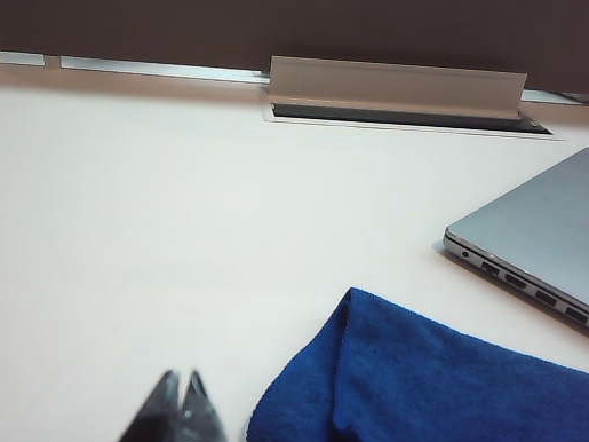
Q: If the laptop at (x=526, y=238) were pushed a little toward the left edge of the frame, would it get farther from the centre?
(1) yes
(2) no
A: 2
Q: Reading the objects left to right like words in a sentence, does the laptop at (x=526, y=238) come after or before the blue rag at (x=389, y=383)?
(1) after
(2) before
A: 1
Q: Reading the photo row by row from the top, which of the blue rag at (x=389, y=383) or the laptop at (x=526, y=238) would you reach first?
(1) the laptop
(2) the blue rag
A: 1
Q: Would a small leftward shift of the gripper, as seen by the wrist camera, take it away from or toward the blue rag at (x=389, y=383)?
(1) away from
(2) toward
A: 1
Q: If this photo were turned upside down, which would then appear higher in it: the laptop at (x=526, y=238) or the blue rag at (x=389, y=383)?
(1) the laptop
(2) the blue rag
A: 2
